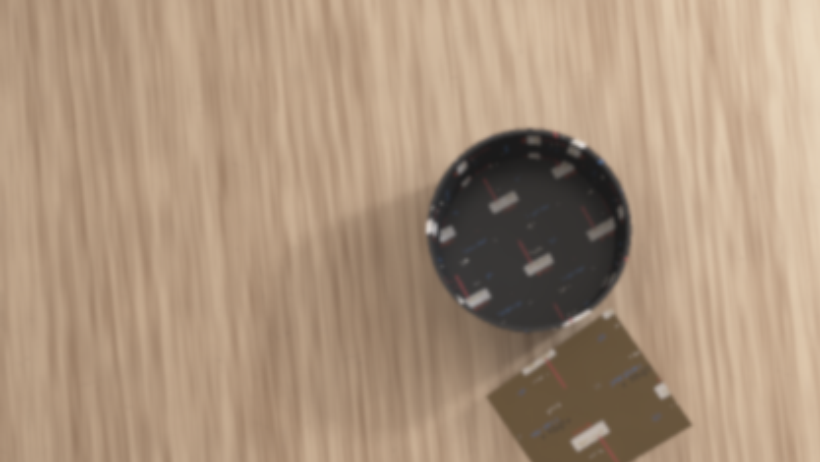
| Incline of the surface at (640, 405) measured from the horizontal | 38 deg |
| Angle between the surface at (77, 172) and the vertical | 90 deg |
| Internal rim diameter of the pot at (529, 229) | 0.134 m |
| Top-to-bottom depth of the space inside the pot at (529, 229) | 0.074 m |
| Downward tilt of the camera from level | 81 deg |
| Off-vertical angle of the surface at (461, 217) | 89 deg |
